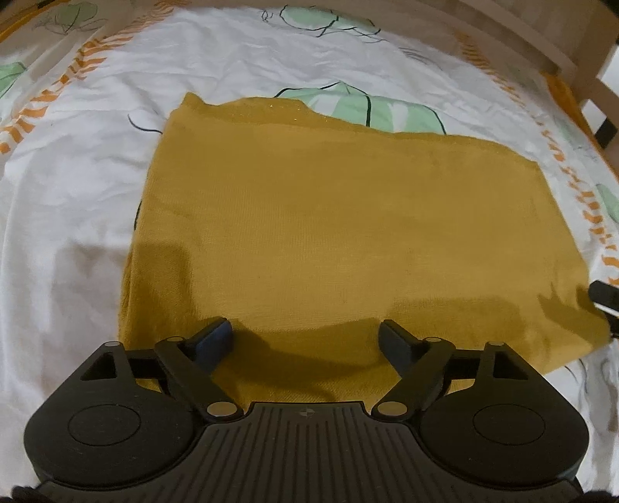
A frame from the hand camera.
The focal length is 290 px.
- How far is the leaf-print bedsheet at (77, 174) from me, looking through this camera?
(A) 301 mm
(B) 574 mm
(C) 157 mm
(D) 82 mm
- (C)
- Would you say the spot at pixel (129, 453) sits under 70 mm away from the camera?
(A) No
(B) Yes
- (B)
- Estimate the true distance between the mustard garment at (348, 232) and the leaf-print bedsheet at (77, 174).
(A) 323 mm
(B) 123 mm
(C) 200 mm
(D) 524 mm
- (C)
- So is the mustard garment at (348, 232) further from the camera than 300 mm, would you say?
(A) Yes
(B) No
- (B)
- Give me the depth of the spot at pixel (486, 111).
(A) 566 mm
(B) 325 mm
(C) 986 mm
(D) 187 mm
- (B)
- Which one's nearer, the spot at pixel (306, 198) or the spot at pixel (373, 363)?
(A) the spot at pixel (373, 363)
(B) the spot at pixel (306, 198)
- (A)
